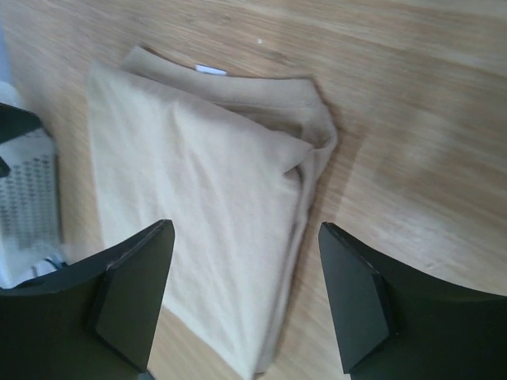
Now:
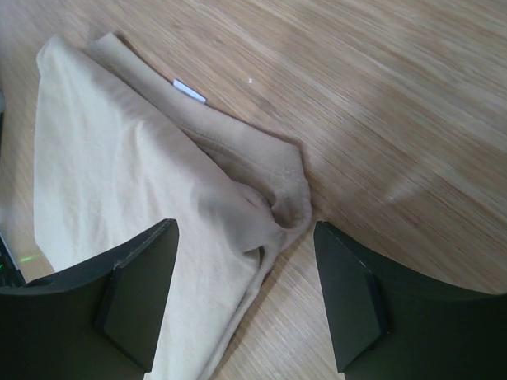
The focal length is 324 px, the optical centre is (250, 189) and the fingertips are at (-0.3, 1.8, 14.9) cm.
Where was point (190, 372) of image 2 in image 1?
[262, 316]
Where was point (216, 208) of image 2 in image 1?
[255, 151]
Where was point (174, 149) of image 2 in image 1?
[209, 114]
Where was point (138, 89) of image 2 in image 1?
[168, 83]
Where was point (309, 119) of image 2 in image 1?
[317, 55]
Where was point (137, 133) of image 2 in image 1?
[175, 113]
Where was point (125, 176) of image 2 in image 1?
[172, 155]
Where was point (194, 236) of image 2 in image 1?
[240, 185]
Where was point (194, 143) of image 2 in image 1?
[225, 109]
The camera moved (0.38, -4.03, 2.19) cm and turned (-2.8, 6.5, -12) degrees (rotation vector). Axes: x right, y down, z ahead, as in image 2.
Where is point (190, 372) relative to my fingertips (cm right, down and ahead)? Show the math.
In image 1: (262, 316)
Lens distortion: small
Corrected for the turn = (262, 316) rotated by (2.8, -6.5, 12) degrees = (201, 295)
Parallax in y = 295 − 372 = -77 px
Pixels from centre = 295 − 189 = 106 px
Depth = (focal length × move down − pixels from centre × move ahead) / parallax = (324 × (-4.03) − 106 × 2.19) / (-77) = (-1305.72 − 232.14) / (-77) = -1537.86 / (-77) = 20.0 cm
Right of the camera ≈ -3.7 cm
Down from the camera ≈ 11.5 cm
From the fingertips = (right, down, depth) − fingertips = (-3.7, 11.5, 20.0) − (-0.3, 1.8, 14.9) = (-3.4, 9.7, 5.1) cm
Would the fingertips close on that exact spot? no
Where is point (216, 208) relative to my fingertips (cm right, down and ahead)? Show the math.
In image 1: (255, 151)
Lens distortion: small
Corrected for the turn = (255, 151) rotated by (2.8, -6.5, 12) degrees = (228, 133)
Parallax in y = 133 − 208 = -75 px
Pixels from centre = 133 − 189 = -56 px
Depth = (focal length × move down − pixels from centre × move ahead) / parallax = (324 × (-4.03) − (-56) × 2.19) / (-75) = (-1305.72 − (-122.64)) / (-75) = -1183.08 / (-75) = 15.8 cm
Right of the camera = (x − centre x) × depth / focal length = (216 − 250) × 15.8 / 324 = -1.7 cm
Down from the camera = (y − centre y) × depth / focal length = (208 − 189) × 15.8 / 324 = 0.9 cm
From the fingertips = (right, down, depth) − fingertips = (-1.7, 0.9, 15.8) − (-0.3, 1.8, 14.9) = (-1.4, -0.9, 0.9) cm
Would the fingertips close on that exact spot? maybe
